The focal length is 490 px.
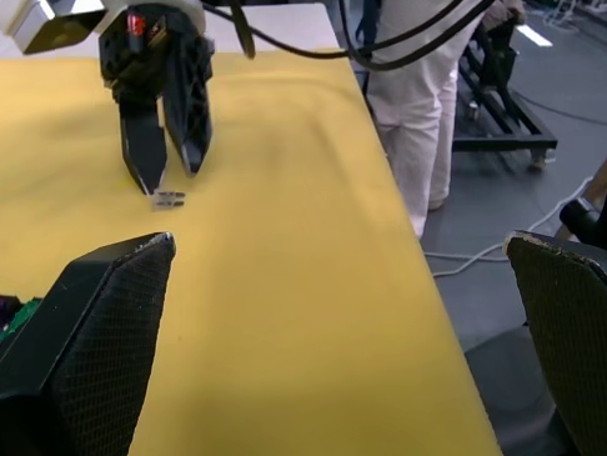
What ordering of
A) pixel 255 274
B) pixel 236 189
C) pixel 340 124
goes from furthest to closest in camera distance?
pixel 340 124 → pixel 236 189 → pixel 255 274

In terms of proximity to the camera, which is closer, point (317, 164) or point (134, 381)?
point (134, 381)

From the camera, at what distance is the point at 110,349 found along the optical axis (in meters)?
0.071

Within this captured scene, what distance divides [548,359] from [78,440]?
77 mm

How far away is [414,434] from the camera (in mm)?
174

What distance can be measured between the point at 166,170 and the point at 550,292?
26.6 cm

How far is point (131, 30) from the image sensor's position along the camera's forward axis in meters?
0.270

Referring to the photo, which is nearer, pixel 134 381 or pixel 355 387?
pixel 134 381

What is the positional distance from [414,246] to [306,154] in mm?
112

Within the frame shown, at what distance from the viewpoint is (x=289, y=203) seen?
287mm

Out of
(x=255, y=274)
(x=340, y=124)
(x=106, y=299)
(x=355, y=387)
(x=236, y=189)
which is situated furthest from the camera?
(x=340, y=124)

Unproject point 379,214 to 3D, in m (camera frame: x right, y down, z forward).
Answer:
(0.042, -0.009, 0.281)

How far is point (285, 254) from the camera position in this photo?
0.252m

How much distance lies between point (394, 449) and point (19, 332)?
0.140m

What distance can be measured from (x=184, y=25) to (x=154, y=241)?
22.6 centimetres

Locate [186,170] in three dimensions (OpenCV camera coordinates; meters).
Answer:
(-0.072, -0.036, 0.300)

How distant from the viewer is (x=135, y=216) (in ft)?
0.908

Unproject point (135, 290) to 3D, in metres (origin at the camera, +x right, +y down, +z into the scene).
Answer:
(-0.028, 0.010, 0.081)

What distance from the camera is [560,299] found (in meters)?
0.084

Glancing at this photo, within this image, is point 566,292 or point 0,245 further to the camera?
point 0,245

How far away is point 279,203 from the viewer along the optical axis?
0.287 m

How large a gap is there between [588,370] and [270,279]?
0.172 meters

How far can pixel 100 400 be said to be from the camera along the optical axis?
0.068m
